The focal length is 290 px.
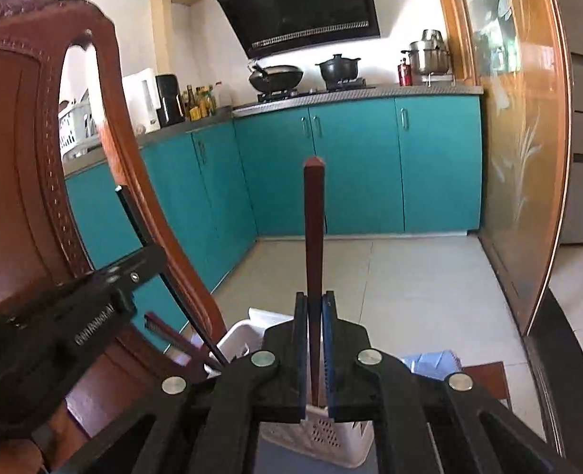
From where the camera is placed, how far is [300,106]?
4.343 feet

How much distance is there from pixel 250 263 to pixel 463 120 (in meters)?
1.291

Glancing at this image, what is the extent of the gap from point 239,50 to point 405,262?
1701mm

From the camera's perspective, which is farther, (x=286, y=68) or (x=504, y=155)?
(x=286, y=68)

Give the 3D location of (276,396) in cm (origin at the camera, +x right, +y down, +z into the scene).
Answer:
(-0.5, 4.2, 6.9)

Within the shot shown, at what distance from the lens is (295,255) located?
1538mm

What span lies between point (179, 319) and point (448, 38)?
2.073 meters

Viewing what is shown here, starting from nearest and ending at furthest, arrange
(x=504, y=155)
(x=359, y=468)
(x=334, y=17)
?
(x=359, y=468) < (x=504, y=155) < (x=334, y=17)

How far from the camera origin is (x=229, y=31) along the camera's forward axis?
5.367ft

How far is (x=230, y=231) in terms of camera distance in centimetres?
146.3

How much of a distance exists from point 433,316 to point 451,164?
734mm

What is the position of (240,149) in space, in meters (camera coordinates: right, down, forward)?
(-0.280, -0.469, 1.522)

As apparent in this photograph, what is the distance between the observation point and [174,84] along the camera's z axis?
4.143 feet

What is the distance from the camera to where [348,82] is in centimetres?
141.1

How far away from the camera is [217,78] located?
1.808m

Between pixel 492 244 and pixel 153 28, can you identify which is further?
pixel 153 28

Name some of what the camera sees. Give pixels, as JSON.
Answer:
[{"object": "reddish-brown chopstick", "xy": [313, 251]}]

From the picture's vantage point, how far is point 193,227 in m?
1.205
